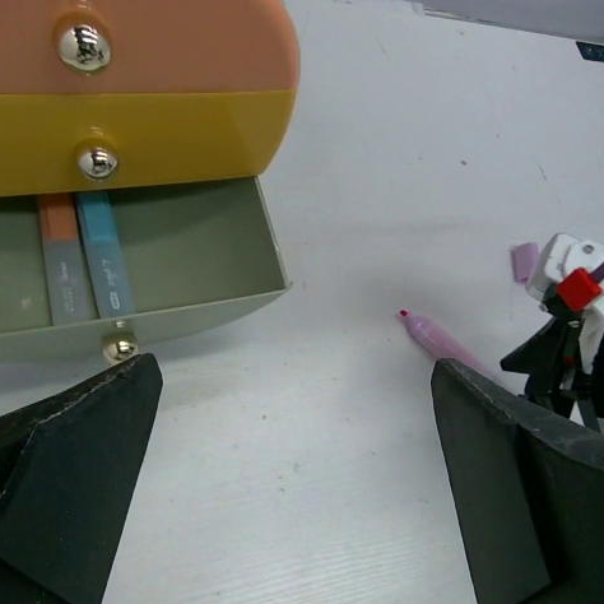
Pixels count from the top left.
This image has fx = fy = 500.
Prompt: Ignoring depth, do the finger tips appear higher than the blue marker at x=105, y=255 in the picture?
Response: No.

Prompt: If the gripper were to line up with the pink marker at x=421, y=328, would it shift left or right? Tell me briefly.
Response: Right, no doubt.

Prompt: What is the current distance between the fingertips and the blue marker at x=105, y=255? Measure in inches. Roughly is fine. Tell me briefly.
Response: Around 10 inches to the blue marker at x=105, y=255.

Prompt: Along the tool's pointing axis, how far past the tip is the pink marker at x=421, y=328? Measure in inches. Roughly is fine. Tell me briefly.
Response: 7 inches.

